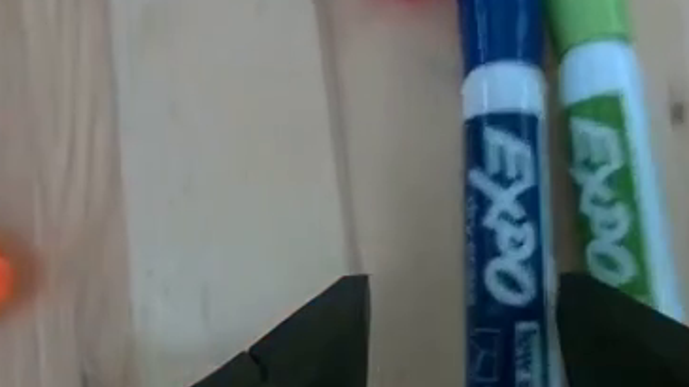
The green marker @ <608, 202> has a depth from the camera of 4.3 inches.
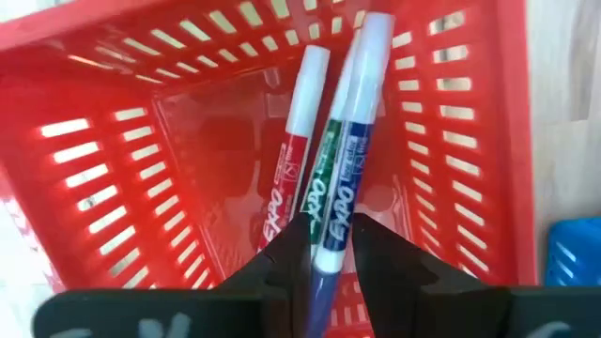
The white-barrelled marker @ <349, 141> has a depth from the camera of 4.1 inches.
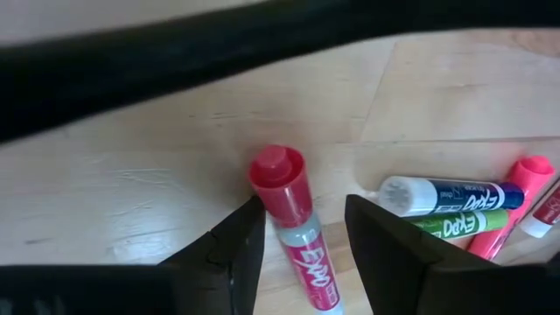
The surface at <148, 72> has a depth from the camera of 2.7 inches.
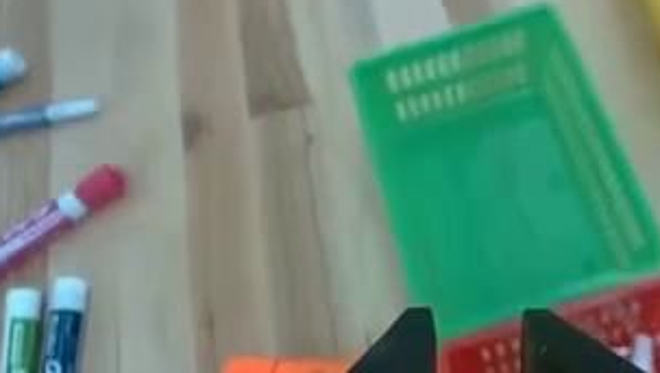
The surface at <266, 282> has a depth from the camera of 15.6 inches.
